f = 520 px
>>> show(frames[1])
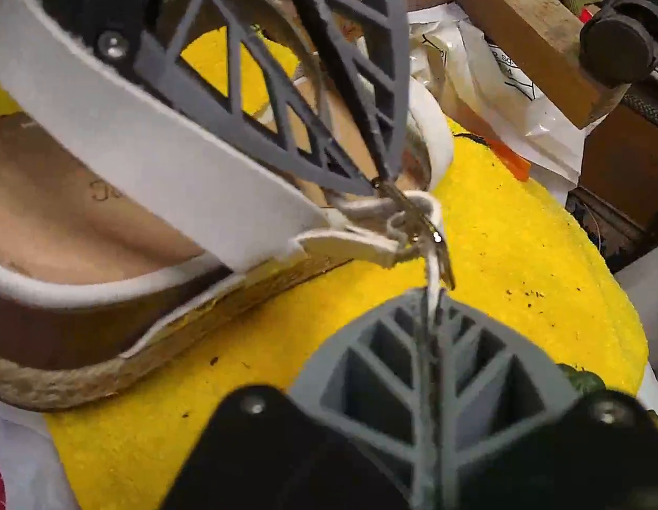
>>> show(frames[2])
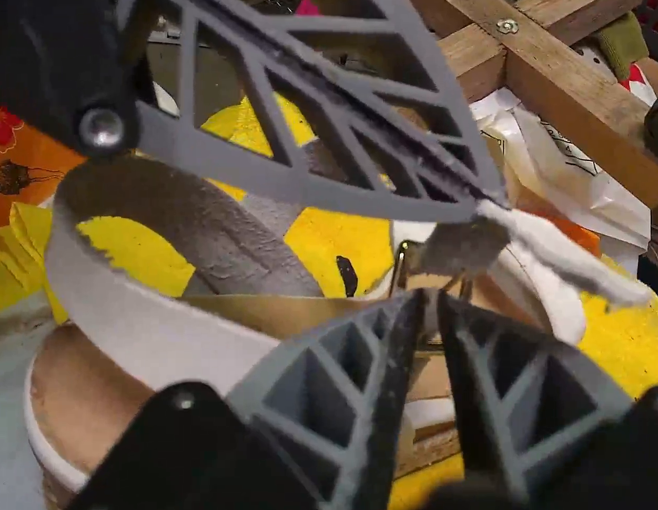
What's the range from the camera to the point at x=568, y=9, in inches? 13.5 inches
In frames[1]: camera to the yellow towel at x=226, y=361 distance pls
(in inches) 7.5 inches
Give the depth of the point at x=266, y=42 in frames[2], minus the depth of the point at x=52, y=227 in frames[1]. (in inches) -0.8 inches
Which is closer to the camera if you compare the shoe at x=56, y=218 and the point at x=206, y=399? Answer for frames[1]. The shoe at x=56, y=218
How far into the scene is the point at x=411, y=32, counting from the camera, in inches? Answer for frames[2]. 3.6 inches
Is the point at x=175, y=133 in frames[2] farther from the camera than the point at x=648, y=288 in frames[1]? No
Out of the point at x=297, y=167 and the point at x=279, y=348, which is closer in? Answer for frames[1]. The point at x=297, y=167
